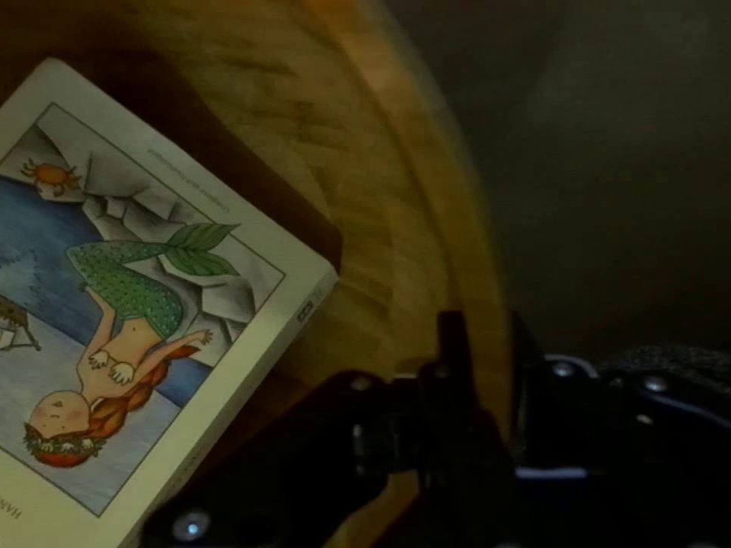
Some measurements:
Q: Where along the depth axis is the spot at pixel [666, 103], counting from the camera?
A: 0.322 meters
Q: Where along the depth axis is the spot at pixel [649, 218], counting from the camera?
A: 0.329 meters
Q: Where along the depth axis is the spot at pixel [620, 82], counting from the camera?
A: 0.333 meters
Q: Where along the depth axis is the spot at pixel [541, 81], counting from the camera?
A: 0.356 meters
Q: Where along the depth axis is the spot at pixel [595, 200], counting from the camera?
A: 0.344 meters
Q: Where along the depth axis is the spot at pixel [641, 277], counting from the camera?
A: 0.333 meters
